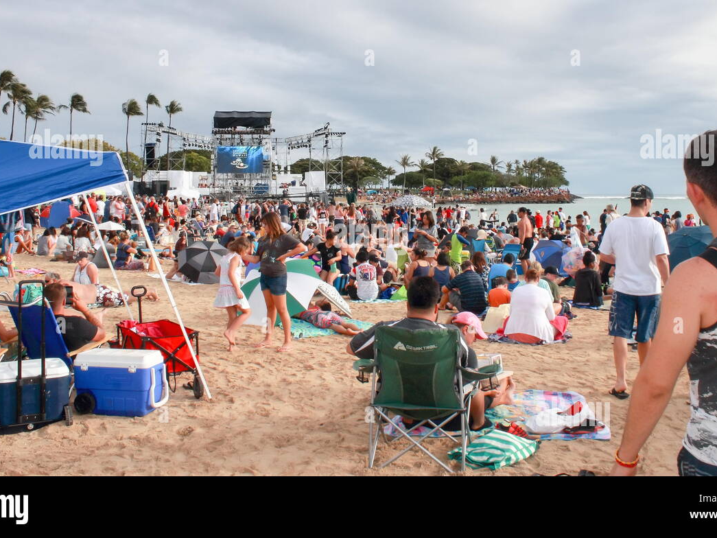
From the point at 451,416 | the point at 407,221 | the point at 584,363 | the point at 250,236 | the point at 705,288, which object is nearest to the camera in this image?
the point at 705,288

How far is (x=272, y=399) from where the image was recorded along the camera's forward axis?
4.89 meters

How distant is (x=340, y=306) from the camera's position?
8.05 metres

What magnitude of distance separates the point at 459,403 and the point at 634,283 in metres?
1.87

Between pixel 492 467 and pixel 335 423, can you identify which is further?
pixel 335 423

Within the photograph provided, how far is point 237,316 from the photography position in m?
6.60

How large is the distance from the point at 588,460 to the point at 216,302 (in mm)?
4298

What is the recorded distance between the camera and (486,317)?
7184mm

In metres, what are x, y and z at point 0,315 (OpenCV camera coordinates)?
(-5.08, 0.66, 8.01)

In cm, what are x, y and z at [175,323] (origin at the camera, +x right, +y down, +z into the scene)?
(-163, 49, 501)

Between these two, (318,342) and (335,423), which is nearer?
(335,423)

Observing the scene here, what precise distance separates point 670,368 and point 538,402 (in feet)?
11.3

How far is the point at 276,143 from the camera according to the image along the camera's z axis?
4898cm

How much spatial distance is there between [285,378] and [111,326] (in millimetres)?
3356

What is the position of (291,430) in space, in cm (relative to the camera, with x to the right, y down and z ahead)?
(-51, 122, 422)

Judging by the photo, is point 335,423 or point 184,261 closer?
point 335,423

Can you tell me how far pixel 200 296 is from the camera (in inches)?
389

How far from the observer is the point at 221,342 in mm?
6819

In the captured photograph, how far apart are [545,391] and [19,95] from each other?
167 feet

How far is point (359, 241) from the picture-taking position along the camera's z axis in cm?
1487

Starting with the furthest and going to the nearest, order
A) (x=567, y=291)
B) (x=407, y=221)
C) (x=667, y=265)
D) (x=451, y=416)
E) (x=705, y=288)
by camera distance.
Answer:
1. (x=407, y=221)
2. (x=567, y=291)
3. (x=667, y=265)
4. (x=451, y=416)
5. (x=705, y=288)

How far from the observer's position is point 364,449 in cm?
390

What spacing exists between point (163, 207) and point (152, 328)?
2008cm
